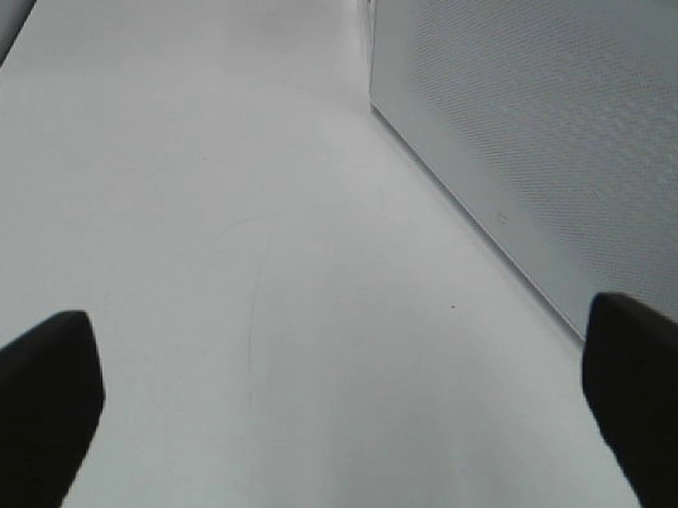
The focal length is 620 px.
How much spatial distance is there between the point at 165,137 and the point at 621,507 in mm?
421

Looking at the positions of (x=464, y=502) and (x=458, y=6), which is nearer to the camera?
(x=464, y=502)

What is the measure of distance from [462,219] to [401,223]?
47 millimetres

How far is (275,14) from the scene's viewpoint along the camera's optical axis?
2.097 ft

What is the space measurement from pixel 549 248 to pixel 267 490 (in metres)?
0.23

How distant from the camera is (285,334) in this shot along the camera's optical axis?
414 millimetres

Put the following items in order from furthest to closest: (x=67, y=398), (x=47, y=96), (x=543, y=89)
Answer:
1. (x=47, y=96)
2. (x=543, y=89)
3. (x=67, y=398)

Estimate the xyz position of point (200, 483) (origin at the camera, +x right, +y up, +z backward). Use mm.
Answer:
(-77, -127, -359)

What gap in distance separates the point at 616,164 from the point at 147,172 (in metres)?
0.35

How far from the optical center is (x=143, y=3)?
2.121 ft

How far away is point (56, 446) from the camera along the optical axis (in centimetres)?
10.7

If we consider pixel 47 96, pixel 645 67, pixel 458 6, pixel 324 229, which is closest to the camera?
pixel 645 67

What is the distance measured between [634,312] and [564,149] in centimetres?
26.4

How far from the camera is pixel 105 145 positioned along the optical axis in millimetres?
517

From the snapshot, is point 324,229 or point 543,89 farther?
point 324,229

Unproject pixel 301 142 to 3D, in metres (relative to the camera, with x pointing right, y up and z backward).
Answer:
(-0.032, 0.095, -0.524)

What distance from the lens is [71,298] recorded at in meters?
0.43

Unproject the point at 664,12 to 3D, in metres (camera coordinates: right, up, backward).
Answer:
(0.139, 0.103, -0.262)

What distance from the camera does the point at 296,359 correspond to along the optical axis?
1.326 ft

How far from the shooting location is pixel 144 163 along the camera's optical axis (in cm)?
50.6

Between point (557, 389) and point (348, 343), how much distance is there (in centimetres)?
13.3

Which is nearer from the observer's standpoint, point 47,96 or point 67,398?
point 67,398

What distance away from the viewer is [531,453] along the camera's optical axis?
37.2cm
